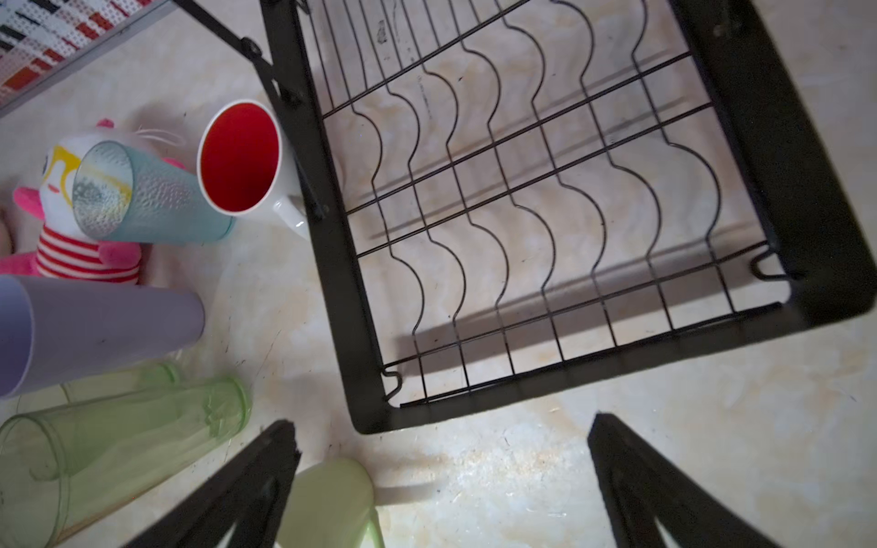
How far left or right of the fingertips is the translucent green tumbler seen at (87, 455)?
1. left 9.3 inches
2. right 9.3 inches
1
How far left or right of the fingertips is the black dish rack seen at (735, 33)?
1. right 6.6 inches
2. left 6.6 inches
1
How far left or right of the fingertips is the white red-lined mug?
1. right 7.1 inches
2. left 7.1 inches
2
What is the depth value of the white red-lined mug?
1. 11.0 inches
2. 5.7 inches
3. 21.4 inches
1
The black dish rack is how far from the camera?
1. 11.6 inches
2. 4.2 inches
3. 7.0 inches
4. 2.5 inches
3
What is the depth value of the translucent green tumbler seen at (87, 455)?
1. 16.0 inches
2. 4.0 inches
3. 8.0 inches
3
